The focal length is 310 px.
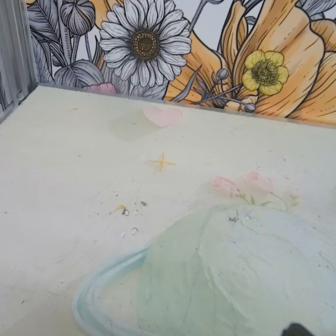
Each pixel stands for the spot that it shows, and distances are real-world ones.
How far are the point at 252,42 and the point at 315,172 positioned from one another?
17.9 cm

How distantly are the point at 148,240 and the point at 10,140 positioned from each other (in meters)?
0.20

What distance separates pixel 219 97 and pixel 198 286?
301 mm

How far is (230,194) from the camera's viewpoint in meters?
0.31

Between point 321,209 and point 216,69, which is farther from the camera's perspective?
point 216,69

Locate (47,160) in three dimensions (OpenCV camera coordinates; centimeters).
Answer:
(-12.9, -0.7, 31.5)

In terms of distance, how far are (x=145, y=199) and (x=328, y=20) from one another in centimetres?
30.5

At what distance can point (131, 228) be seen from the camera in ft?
0.86

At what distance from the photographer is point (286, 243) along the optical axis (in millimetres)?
270

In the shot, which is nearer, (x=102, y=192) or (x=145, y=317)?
(x=145, y=317)

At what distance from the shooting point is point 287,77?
0.44 metres

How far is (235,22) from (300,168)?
0.19 meters

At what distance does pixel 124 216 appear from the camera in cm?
27.1

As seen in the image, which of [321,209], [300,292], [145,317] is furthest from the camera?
[321,209]

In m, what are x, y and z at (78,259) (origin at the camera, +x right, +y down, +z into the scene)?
(-0.071, 0.066, 0.232)

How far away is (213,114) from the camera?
42.0 cm

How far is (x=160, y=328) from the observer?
0.667ft

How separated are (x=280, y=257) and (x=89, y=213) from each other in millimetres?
162

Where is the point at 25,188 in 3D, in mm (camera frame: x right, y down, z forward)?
(-138, 18, 281)

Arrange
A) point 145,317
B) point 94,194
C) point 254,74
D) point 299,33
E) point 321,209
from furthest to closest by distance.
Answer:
1. point 254,74
2. point 299,33
3. point 321,209
4. point 94,194
5. point 145,317

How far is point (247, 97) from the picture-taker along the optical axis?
46.2 centimetres

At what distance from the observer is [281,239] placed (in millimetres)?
273
